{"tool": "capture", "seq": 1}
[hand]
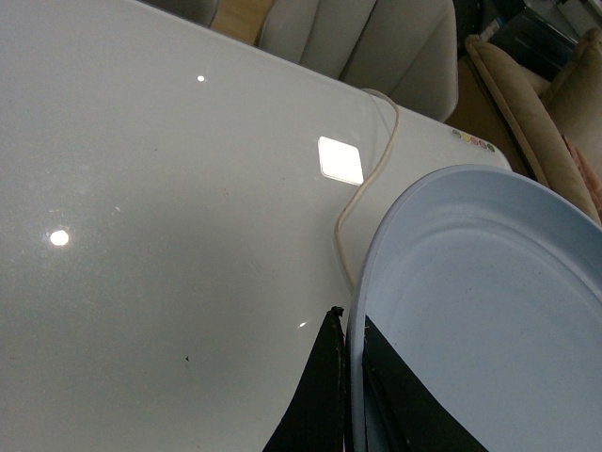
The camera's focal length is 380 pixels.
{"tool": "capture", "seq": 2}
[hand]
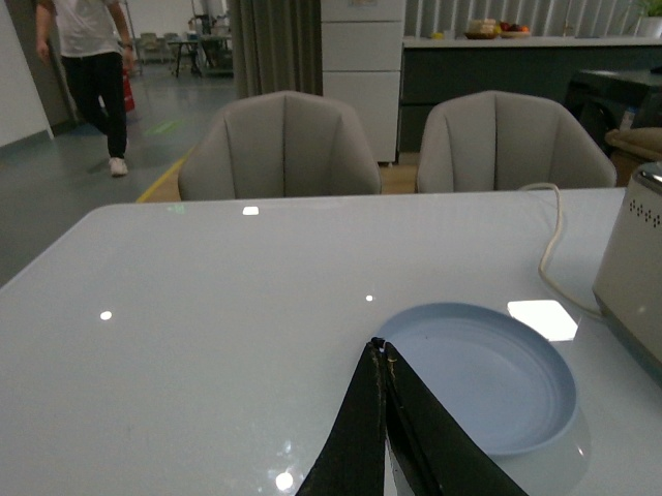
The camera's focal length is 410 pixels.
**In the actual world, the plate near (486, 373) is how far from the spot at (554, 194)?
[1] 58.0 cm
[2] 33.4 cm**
1

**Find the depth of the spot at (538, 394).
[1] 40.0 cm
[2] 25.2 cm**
1

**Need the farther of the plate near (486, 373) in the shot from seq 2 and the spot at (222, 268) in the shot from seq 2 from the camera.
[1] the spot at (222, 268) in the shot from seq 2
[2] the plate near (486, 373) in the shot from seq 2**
1

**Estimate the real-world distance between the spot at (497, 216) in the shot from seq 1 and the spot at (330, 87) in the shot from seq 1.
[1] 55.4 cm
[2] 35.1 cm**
1

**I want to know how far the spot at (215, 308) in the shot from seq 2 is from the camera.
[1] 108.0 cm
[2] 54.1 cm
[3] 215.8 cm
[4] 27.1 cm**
2

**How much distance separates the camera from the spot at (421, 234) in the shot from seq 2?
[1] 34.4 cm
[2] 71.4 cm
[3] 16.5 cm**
2

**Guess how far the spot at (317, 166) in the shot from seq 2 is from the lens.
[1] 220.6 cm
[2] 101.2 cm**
2

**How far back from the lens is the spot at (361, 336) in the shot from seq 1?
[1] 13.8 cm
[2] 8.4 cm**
2

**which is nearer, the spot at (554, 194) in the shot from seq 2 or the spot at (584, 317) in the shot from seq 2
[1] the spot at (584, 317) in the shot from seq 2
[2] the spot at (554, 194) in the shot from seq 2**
1

